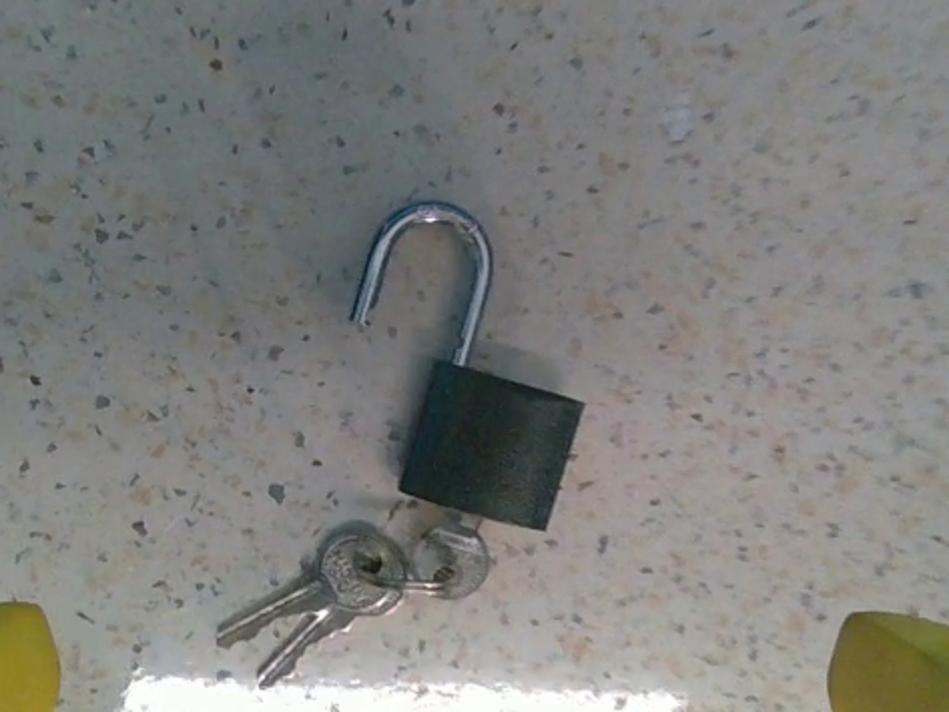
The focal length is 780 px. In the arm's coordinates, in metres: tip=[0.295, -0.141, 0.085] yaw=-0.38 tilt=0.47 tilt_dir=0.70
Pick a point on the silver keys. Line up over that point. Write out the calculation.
Silver keys: at (336, 592)
Where the gripper would land: (361, 505)
Offset right in the image ~ -0.006 m
Offset up in the image ~ -0.018 m
Image right, in the arm's axes = (cos(yaw), sin(yaw)) = (cos(-0.38), sin(-0.38)) = (0.929, -0.371)
Image up, in the arm's axes = (-sin(yaw), cos(yaw)) = (0.371, 0.929)
Move = offset right * image right + offset up * image up = -0.006 * (0.929, -0.371) + (-0.018) * (0.371, 0.929) = (-0.012, -0.014) m
Goal = tip + move = (0.295, -0.141) + (-0.012, -0.014) = (0.283, -0.155) m
Length of the move = sqrt((-0.012)**2 + (-0.014)**2) = 0.018 m
Lined up before moving (within 0.02 m)? 0.018 < 0.02, so yes
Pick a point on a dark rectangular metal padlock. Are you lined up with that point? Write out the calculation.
Dark rectangular metal padlock: at (492, 444)
Where the gripper would land: (361, 505)
Offset right in the image ~ 0.025 m
Offset up in the image ~ 0.014 m
Image right, in the arm's axes = (cos(yaw), sin(yaw)) = (cos(-0.38), sin(-0.38)) = (0.929, -0.371)
Image up, in the arm's axes = (-sin(yaw), cos(yaw)) = (0.371, 0.929)
Move = offset right * image right + offset up * image up = 0.025 * (0.929, -0.371) + 0.014 * (0.371, 0.929) = (0.028, 0.004) m
Goal = tip + move = (0.295, -0.141) + (0.028, 0.004) = (0.323, -0.137) m
Length of the move = sqrt(0.028**2 + 0.004**2) = 0.028 m
Lined up (within 0.02 m)? 0.028 >= 0.02, so no
